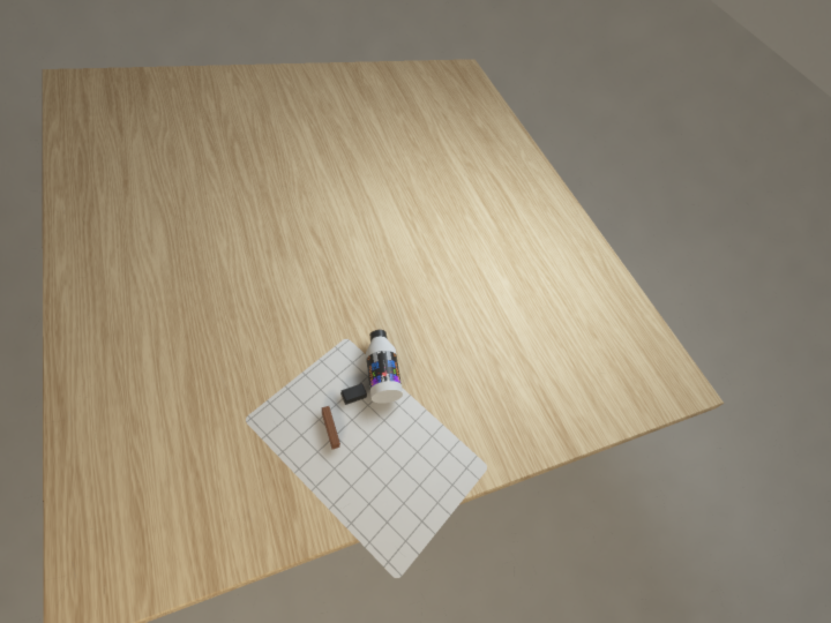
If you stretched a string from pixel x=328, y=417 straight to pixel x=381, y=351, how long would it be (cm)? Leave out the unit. 13.6
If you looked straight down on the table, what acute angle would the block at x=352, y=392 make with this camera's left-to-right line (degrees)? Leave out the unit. 25
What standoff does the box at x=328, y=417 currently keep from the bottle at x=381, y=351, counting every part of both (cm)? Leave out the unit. 6.7
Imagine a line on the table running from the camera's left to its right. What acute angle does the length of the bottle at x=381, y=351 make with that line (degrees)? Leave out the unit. 80
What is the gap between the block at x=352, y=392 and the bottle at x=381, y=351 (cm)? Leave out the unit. 0.6
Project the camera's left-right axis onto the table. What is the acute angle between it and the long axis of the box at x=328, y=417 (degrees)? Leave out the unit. 69
